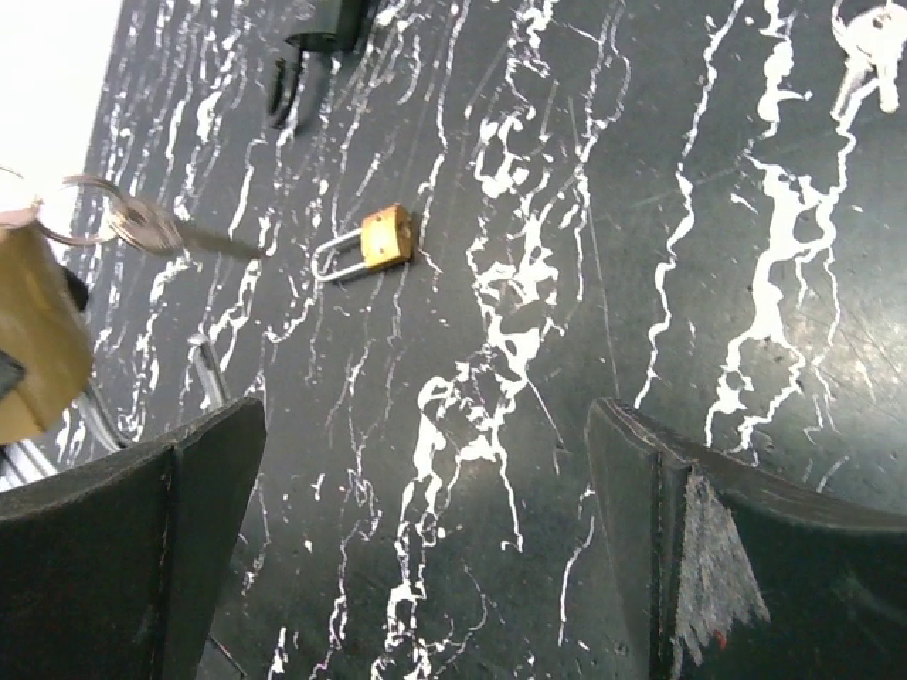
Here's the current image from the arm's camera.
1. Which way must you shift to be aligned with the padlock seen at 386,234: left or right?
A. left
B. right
A
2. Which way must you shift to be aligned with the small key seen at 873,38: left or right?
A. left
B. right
B
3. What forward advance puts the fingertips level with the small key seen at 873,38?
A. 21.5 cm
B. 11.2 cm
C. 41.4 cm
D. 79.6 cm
B
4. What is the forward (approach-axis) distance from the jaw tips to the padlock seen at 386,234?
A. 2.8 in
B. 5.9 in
B
